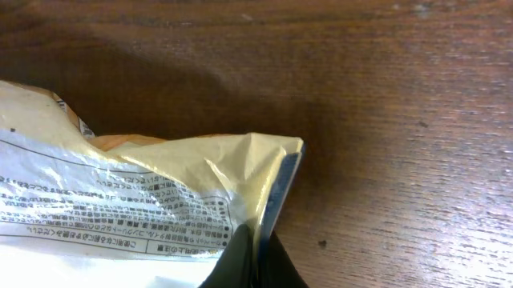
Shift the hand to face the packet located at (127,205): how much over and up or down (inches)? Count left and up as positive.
(+2.0, +0.3)
